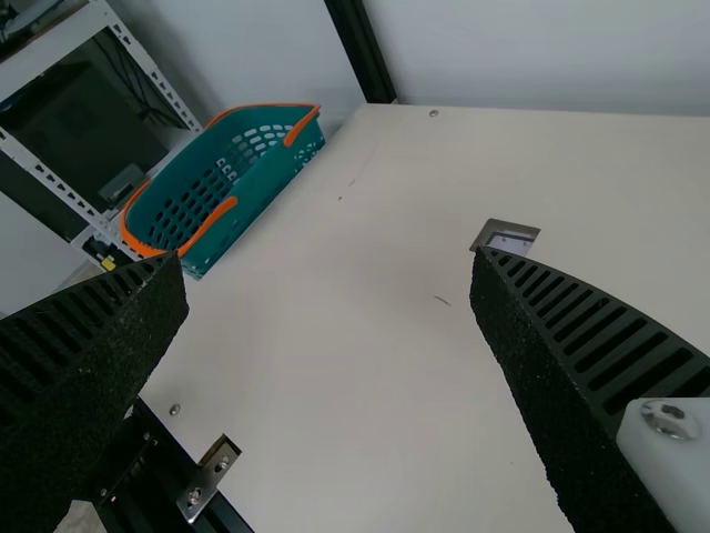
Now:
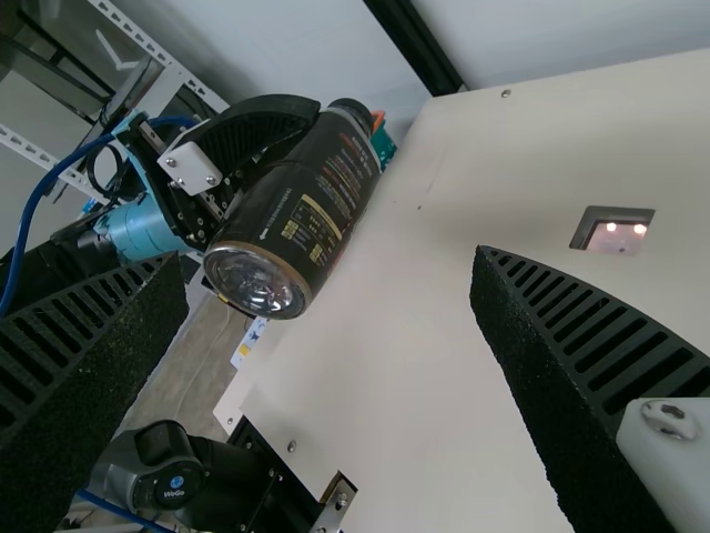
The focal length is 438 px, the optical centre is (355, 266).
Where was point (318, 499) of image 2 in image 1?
[197, 461]
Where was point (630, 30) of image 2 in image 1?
[540, 85]
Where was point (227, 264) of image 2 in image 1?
moved
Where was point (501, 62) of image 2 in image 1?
[433, 87]
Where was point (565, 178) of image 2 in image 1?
[473, 193]
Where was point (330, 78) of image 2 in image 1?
[270, 63]
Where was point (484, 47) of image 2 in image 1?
[421, 69]
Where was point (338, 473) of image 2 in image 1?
[223, 436]
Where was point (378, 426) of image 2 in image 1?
[271, 394]
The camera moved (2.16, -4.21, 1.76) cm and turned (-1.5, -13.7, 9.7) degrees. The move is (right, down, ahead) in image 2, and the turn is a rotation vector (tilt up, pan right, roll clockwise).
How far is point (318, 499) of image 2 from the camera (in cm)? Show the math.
Same point in image 1: (197, 461)
Lens distortion: small
Without the rotation = (197, 461) rotated by (1.5, 13.7, -9.7) degrees = (340, 453)
Parallax in y = 453 − 499 = -46 px
Pixels from centre = 453 − 266 = 187 px
Depth = (focal length × move down − pixels from centre × move ahead) / parallax = (438 × (-4.21) − 187 × 1.76) / (-46) = (-1843.98 − 329.12) / (-46) = -2173.1 / (-46) = 47.2 cm
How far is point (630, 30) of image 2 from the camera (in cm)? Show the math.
Same point in image 1: (540, 85)
Lens distortion: small
Without the rotation = (540, 85) rotated by (1.5, 13.7, -9.7) degrees = (641, 3)
Parallax in y = 3 − 30 = -27 px
Pixels from centre = 3 − 266 = -263 px
Depth = (focal length × move down − pixels from centre × move ahead) / parallax = (438 × (-4.21) − (-263) × 1.76) / (-27) = (-1843.98 − (-462.88)) / (-27) = -1381.1 / (-27) = 51.2 cm
